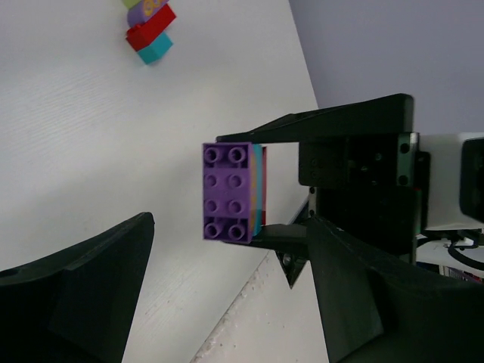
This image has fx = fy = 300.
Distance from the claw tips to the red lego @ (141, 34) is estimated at 28.9 cm.
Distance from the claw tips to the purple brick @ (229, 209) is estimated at 3.1 cm.
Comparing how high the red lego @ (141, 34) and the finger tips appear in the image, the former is higher.
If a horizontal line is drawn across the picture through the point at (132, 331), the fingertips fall above it.
